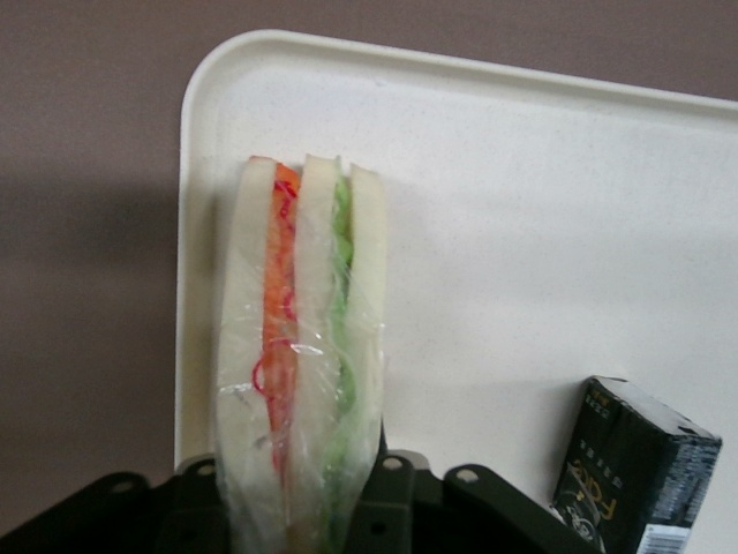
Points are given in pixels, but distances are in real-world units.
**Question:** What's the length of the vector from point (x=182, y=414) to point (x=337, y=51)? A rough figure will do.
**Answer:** 16 centimetres

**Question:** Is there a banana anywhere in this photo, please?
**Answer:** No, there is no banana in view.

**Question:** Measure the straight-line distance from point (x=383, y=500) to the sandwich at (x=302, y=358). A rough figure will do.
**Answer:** 4 centimetres

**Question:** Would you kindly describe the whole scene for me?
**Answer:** A black gripper at the bottom of the view is at a sandwich in clear plastic wrap, with orange and green fillings between slices of white bread. Beneath it is a white tray with a rounded corner, resting on a brownish surface. A small black box with gold lettering sits toward the lower right.

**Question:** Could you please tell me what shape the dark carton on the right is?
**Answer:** A rectangular box shape.

